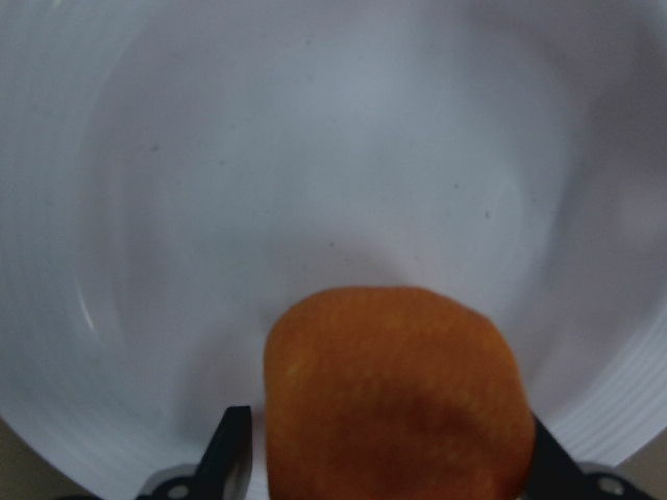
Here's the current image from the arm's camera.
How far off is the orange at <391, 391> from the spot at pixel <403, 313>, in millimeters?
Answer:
About 22 mm.
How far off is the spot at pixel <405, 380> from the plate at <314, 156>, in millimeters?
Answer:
About 65 mm.
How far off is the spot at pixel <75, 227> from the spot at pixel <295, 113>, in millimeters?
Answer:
About 62 mm.
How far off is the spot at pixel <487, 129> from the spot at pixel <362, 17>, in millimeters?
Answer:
About 47 mm.
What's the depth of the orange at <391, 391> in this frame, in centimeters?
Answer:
About 11.5 cm.
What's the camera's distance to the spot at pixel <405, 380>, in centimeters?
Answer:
About 11.5 cm.
